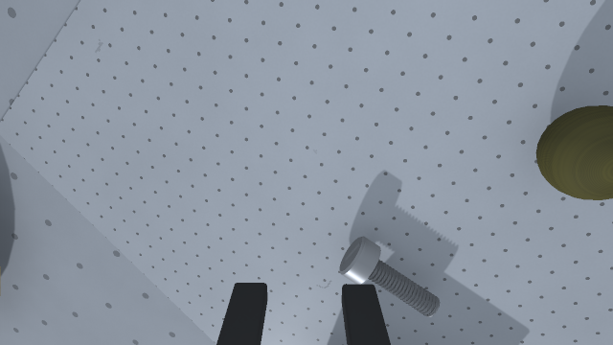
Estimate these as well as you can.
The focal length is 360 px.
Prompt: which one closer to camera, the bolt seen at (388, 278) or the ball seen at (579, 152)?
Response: The ball

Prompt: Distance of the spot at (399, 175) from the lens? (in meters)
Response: 0.146 m

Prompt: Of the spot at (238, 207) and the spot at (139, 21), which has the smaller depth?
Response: The spot at (139, 21)

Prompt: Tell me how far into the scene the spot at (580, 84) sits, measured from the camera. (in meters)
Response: 0.121 m

